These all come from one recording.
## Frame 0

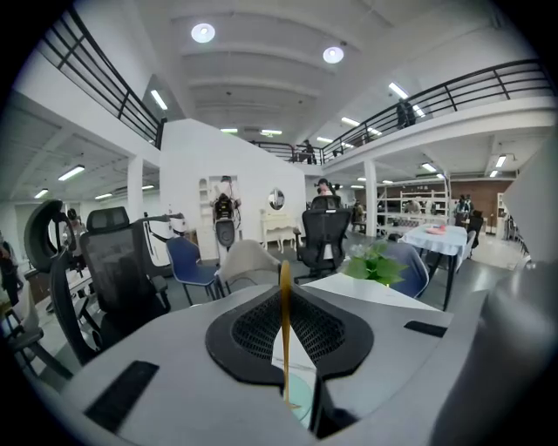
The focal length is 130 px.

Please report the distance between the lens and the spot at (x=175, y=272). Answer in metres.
1.0 metres
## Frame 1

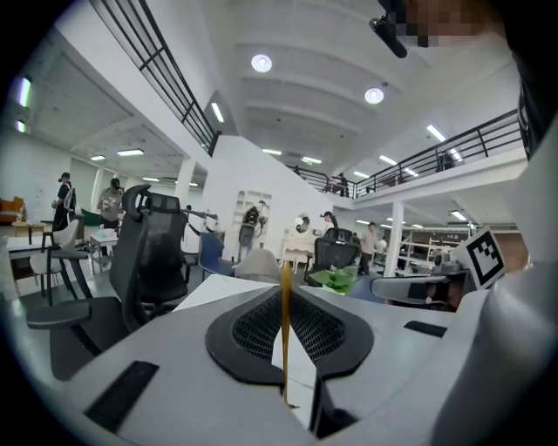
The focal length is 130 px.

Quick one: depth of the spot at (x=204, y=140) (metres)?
3.2 metres
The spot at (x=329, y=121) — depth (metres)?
4.9 metres
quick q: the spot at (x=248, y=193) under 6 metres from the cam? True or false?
true
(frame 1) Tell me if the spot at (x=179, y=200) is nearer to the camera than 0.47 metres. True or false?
false
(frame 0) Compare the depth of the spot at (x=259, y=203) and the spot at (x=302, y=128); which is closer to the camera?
the spot at (x=259, y=203)
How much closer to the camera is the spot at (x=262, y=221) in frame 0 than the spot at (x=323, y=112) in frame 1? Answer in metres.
1.4 metres
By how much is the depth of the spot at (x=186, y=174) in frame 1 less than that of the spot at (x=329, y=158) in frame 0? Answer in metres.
2.9 metres
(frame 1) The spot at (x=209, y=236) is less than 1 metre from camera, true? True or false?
false
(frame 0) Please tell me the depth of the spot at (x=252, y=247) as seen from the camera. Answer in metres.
1.1 metres
